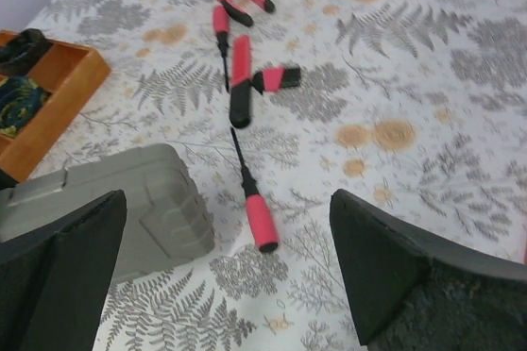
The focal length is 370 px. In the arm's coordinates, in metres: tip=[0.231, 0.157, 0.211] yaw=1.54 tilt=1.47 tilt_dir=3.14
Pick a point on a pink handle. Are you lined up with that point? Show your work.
Pink handle: pixel (263, 230)
Spot straight below the gripper: (302, 303)
Gap right in the picture ≈ -0.026 m
Gap up in the picture ≈ 0.060 m
Picture right, in the arm's axes = (cos(yaw), sin(yaw)) = (cos(1.54), sin(1.54)) = (0.031, 1.000)
Picture up, in the arm's axes = (-sin(yaw), cos(yaw)) = (-1.000, 0.031)
Move = gap right · picture right + gap up · picture up = -0.026 · (0.031, 1.000) + 0.060 · (-1.000, 0.031) = (-0.061, -0.024) m
Goal = tip + move = (0.231, 0.157) + (-0.061, -0.024) = (0.170, 0.133) m
Distance to move = √((-0.061)² + (-0.024)²) = 0.066 m
Lined up (within 0.02 m)? 0.066 ≥ 0.02, so no
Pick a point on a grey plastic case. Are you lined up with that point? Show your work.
Grey plastic case: pixel (169, 232)
Spot straight below the gripper: (302, 303)
Gap right in the picture ≈ -0.077 m
Gap up in the picture ≈ 0.033 m
Picture right, in the arm's axes = (cos(yaw), sin(yaw)) = (cos(1.54), sin(1.54)) = (0.031, 1.000)
Picture up, in the arm's axes = (-sin(yaw), cos(yaw)) = (-1.000, 0.031)
Move = gap right · picture right + gap up · picture up = -0.077 · (0.031, 1.000) + 0.033 · (-1.000, 0.031) = (-0.035, -0.076) m
Goal = tip + move = (0.231, 0.157) + (-0.035, -0.076) = (0.196, 0.081) m
Distance to move = √((-0.035)² + (-0.076)²) = 0.084 m
Lined up (within 0.02 m)? 0.084 ≥ 0.02, so no
